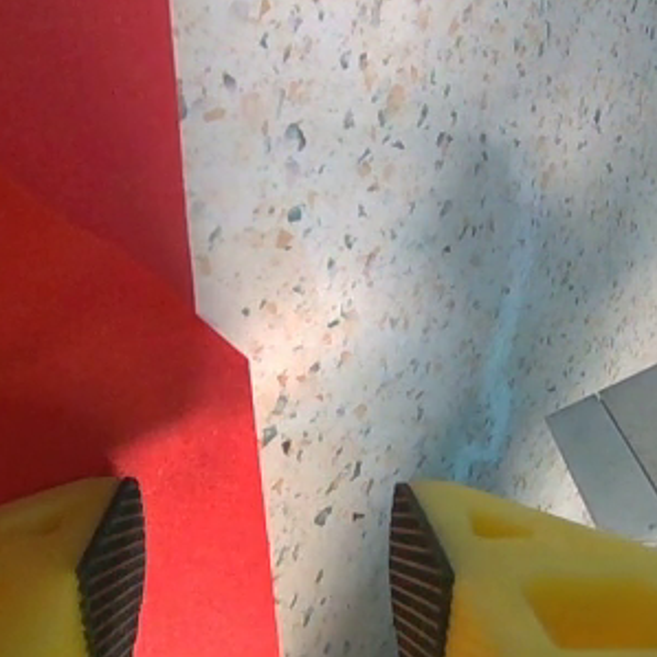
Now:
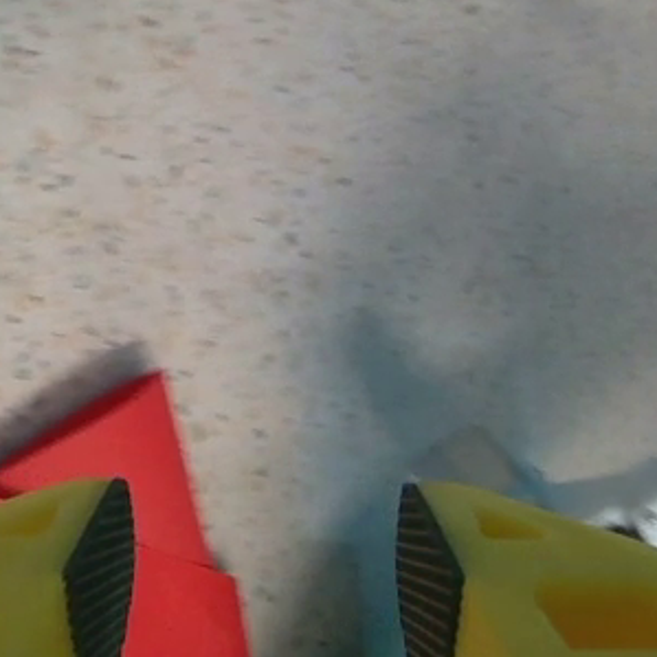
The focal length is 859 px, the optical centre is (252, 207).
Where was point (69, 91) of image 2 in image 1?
out of view
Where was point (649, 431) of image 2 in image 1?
out of view
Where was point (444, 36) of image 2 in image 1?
out of view
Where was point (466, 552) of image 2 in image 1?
on the gripper
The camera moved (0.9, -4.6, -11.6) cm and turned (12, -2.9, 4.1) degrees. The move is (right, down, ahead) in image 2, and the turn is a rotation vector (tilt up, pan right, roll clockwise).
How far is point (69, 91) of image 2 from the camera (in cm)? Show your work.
In image 1: out of view, so can't triangulate
Estimated depth ≈ 17.8 cm
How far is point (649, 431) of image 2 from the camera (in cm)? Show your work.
In image 1: out of view, so can't triangulate
Estimated depth ≈ 44.7 cm
